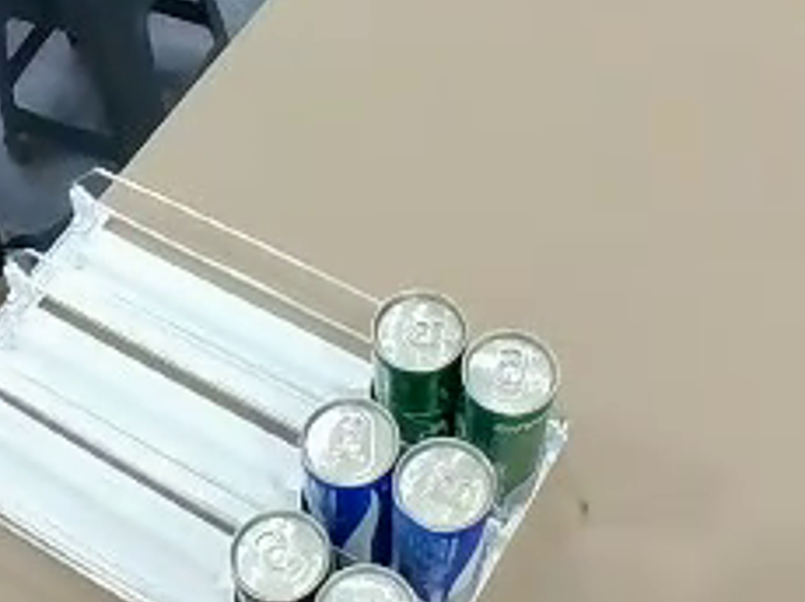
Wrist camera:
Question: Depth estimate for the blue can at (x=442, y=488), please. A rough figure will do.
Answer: About 0.62 m from the camera.

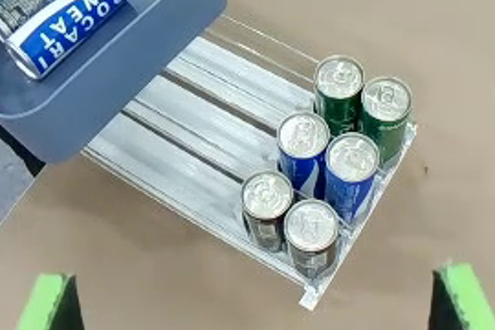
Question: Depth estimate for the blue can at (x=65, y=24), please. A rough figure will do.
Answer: About 0.63 m from the camera.

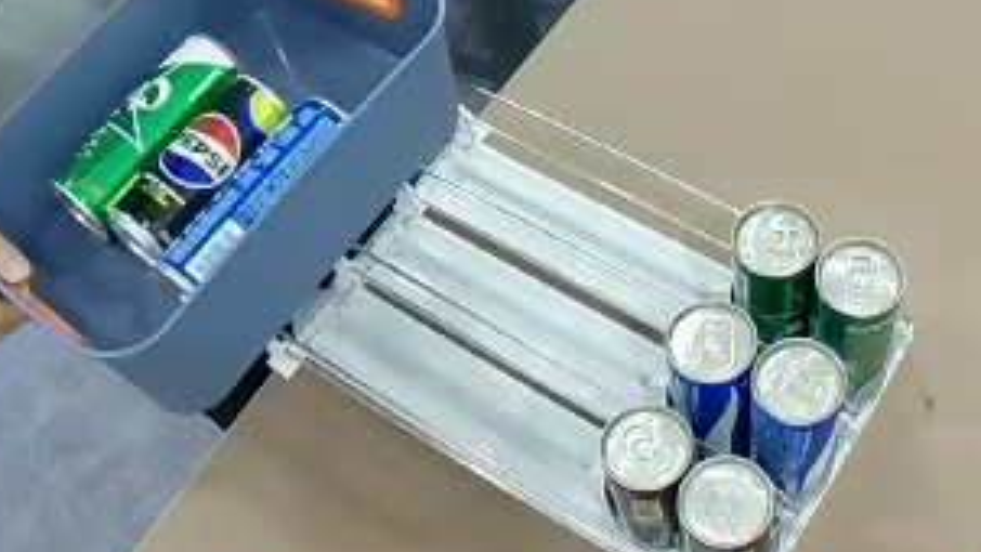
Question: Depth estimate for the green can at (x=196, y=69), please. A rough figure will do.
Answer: About 0.72 m from the camera.

